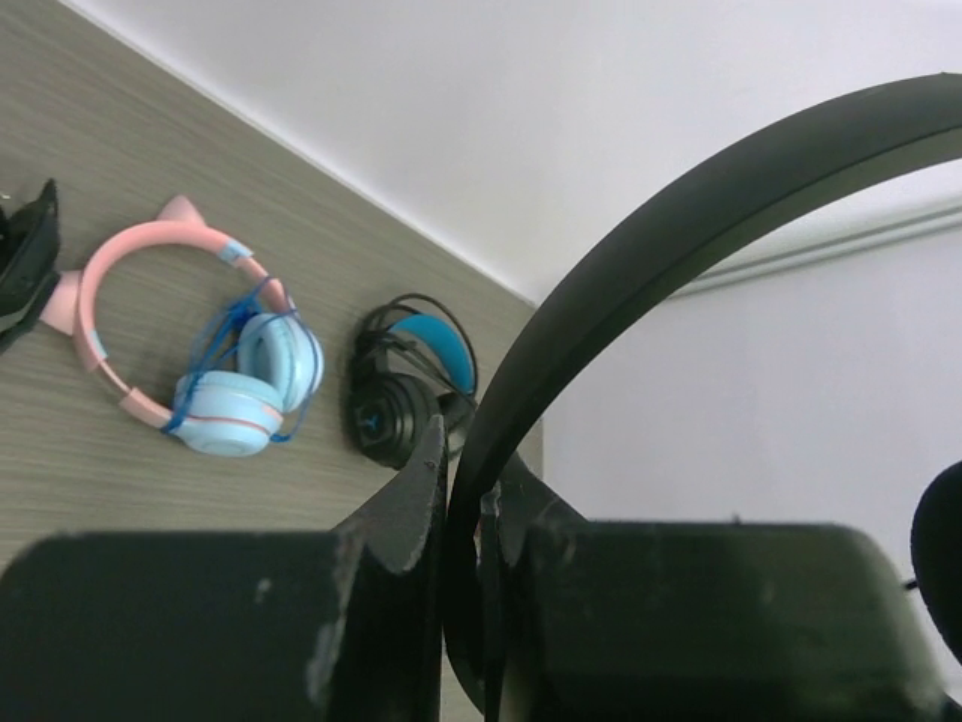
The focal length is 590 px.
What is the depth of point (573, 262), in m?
0.904
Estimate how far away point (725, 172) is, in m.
0.086
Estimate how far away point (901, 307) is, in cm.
75.3
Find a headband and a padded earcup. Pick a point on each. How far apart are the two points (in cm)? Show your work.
Headband: pixel (178, 226), depth ≈ 50.3 cm
Padded earcup: pixel (393, 406), depth ≈ 59.5 cm
Gap across the image ≈ 23.5 cm
Depth gap = 59.5 − 50.3 = 9.2 cm
Straight-line distance = √(gap across the image² + depth gap²) = √(23.5² + 9.2²) = 25.2 cm
